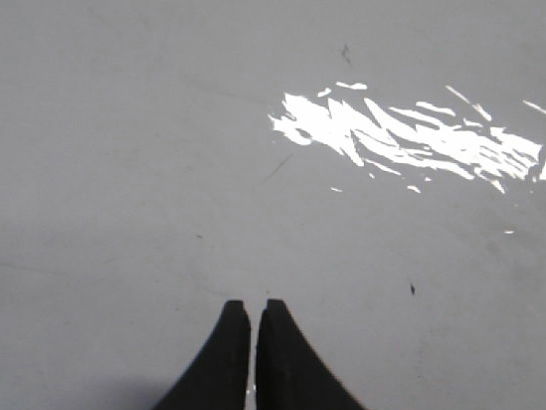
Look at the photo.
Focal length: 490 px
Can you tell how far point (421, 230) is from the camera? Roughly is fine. That's 18 cm.
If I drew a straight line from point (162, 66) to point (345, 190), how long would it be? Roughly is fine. Straight line: 8 cm.
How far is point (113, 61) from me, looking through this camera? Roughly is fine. It's about 18 cm away.
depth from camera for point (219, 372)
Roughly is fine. Its depth is about 8 cm.
